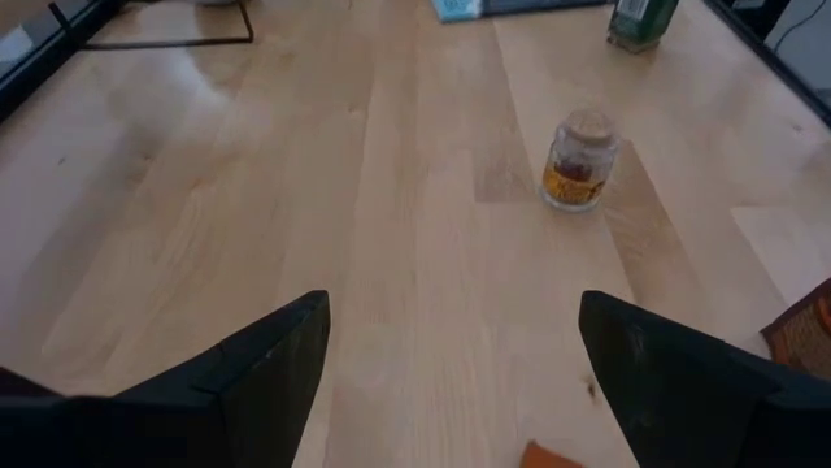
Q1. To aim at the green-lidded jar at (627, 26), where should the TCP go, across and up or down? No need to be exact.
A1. Just 0.19 meters to the right and 0.11 meters up.

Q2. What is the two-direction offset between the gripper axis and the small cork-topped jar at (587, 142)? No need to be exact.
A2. Adjust 0.09 meters to the right and 0.02 meters up.

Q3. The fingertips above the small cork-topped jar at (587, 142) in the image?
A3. No.

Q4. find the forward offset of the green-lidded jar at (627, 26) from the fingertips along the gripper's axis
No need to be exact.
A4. 0.36 meters from the fingertips.

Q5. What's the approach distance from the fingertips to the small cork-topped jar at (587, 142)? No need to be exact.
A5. Approximately 0.16 meters.

